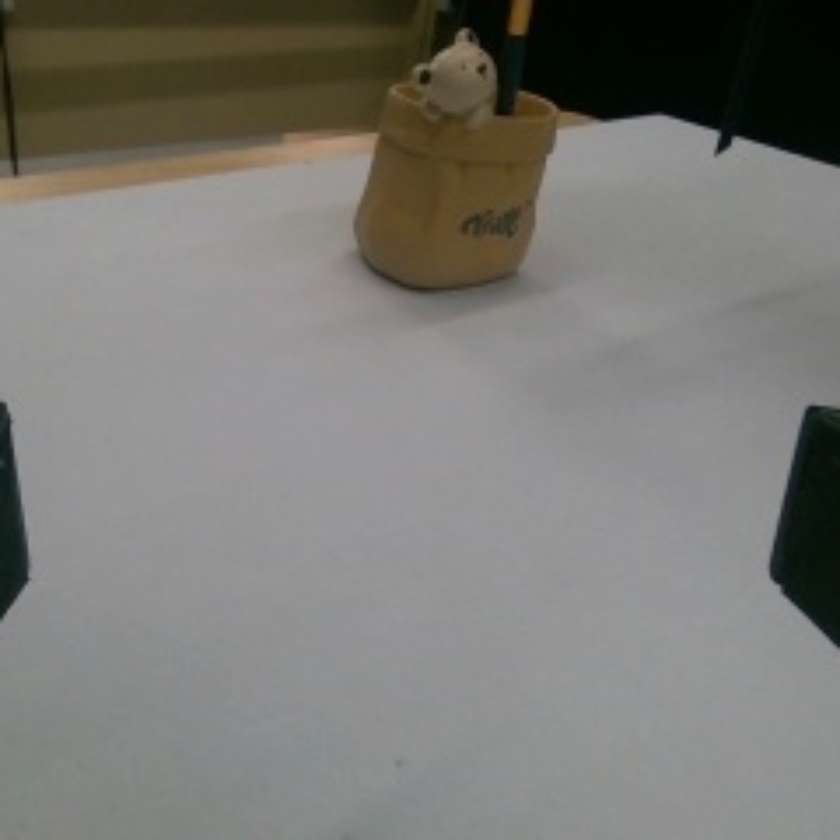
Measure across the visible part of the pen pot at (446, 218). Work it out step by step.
Physical size ≈ 7.6 cm
Edge pixels: (371, 166), (534, 206)
Size in the image = √((534 − 371)² + (206 − 166)²) = 168 px
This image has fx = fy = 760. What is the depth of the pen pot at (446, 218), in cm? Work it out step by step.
Depth = focal length × physical size / size in the image = 760 × 7.6 / 168 = 34.4 cm
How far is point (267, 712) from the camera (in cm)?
16.8
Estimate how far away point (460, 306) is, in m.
0.339
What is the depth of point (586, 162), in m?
0.548
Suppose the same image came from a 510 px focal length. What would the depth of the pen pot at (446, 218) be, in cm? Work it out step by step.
Depth = focal length × physical size / size in the image = 510 × 7.6 / 168 = 23.1 cm
